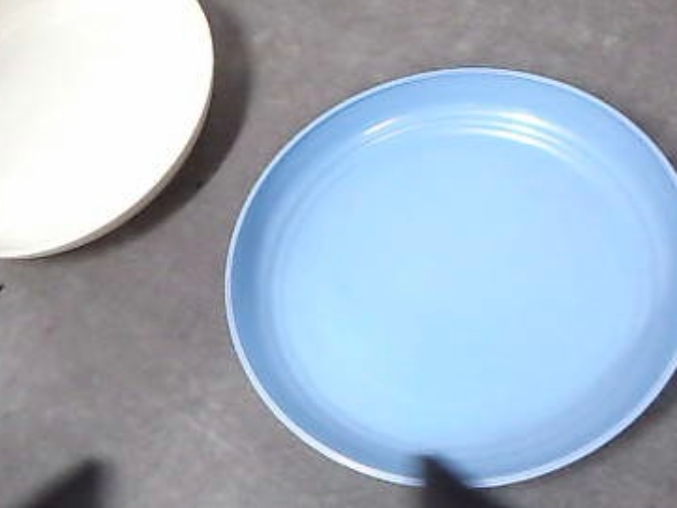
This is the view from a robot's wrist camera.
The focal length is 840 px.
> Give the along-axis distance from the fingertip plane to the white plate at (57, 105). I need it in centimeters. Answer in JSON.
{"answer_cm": 39.8}
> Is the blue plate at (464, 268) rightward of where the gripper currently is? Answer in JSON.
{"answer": true}
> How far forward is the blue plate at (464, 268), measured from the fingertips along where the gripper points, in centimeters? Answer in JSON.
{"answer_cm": 25.4}
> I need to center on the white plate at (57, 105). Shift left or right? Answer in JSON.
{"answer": "left"}
